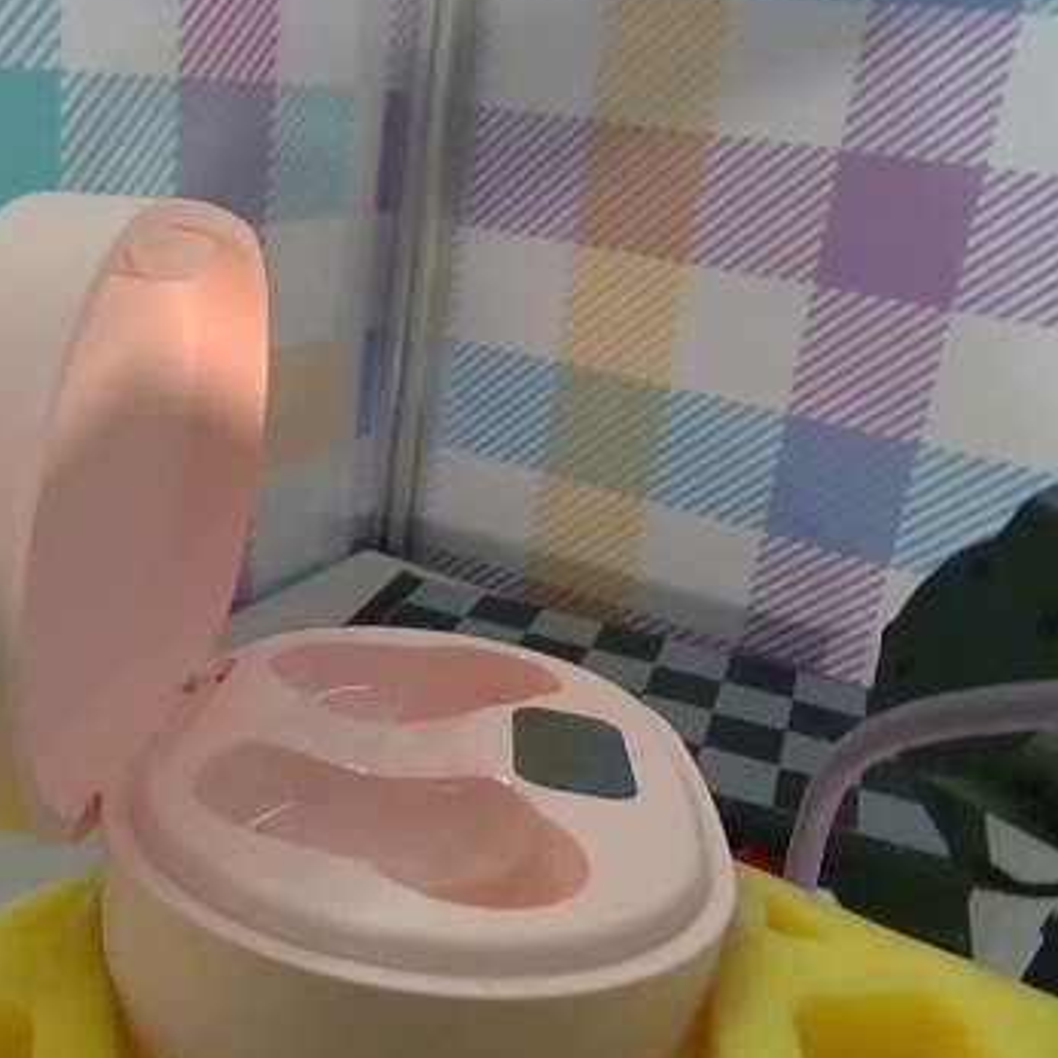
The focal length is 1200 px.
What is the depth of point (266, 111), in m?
0.763
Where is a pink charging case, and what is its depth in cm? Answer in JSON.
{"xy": [416, 900], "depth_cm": 6.1}
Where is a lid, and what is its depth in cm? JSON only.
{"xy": [99, 464], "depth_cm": 9.0}
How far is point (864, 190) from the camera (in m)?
0.763
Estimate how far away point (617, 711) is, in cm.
9.3
